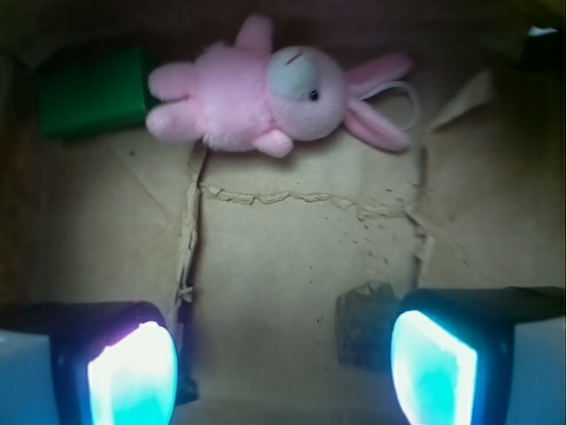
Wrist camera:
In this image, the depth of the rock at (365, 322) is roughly 13 cm.
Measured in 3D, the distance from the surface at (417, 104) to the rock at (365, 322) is 11 cm.
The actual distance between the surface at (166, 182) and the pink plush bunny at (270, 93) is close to 7 cm.
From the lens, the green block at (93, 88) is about 13 cm away.
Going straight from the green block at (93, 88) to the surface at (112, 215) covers 6 cm.
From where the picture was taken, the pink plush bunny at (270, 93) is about 11 cm away.
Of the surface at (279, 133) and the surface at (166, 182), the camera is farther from the surface at (166, 182).
